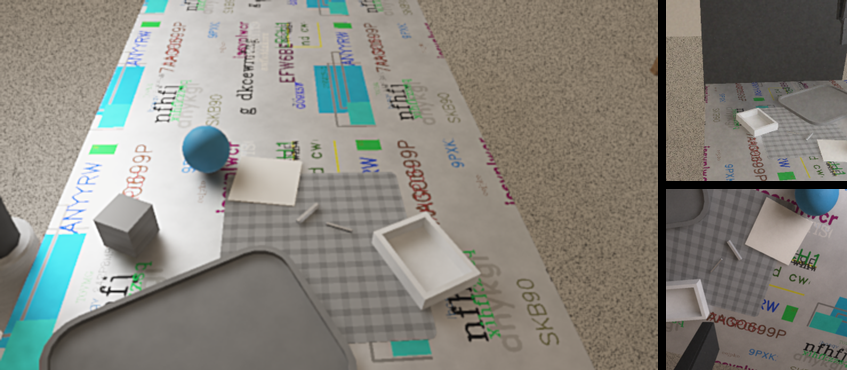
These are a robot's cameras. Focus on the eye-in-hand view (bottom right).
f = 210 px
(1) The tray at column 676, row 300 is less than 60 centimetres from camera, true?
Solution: Yes
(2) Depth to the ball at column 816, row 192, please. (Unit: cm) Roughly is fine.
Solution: 29 centimetres
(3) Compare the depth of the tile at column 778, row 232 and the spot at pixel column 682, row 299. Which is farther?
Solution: The spot at pixel column 682, row 299
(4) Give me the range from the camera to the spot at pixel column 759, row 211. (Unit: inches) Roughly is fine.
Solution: 15 inches
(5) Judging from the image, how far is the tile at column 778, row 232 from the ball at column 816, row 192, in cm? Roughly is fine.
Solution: 11 centimetres
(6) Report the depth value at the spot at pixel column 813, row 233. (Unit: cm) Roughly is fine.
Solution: 37 centimetres
